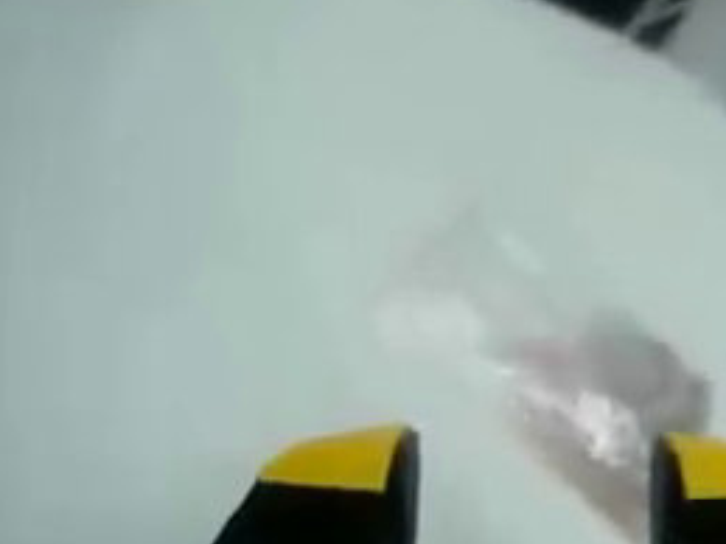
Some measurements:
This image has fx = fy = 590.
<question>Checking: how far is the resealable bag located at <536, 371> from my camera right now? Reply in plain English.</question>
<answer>Estimated at 20.5 centimeters.</answer>
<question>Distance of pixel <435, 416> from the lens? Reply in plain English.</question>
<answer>It's about 17.4 centimeters away.</answer>
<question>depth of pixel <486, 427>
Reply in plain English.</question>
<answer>Maybe 17.8 centimeters.</answer>
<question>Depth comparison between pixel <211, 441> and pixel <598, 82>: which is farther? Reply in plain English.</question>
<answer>Pixel <598, 82>, I'd say.</answer>
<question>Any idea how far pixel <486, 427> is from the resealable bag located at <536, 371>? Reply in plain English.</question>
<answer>Around 3.8 centimeters, point to point.</answer>
